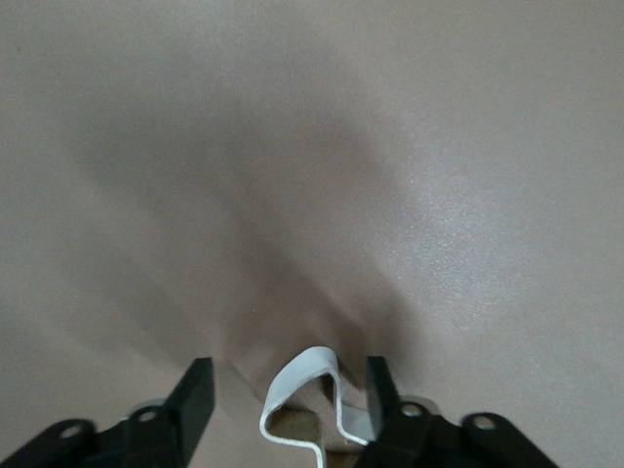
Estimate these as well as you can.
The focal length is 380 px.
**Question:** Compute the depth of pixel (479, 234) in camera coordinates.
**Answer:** 141 millimeters

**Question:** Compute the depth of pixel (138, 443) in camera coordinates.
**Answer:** 96 millimeters

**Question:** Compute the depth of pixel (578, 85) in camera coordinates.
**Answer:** 130 millimeters

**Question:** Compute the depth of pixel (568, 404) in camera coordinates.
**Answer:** 149 millimeters

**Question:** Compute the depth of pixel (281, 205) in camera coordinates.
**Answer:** 144 millimeters

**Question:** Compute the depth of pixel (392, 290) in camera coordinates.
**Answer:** 146 millimeters

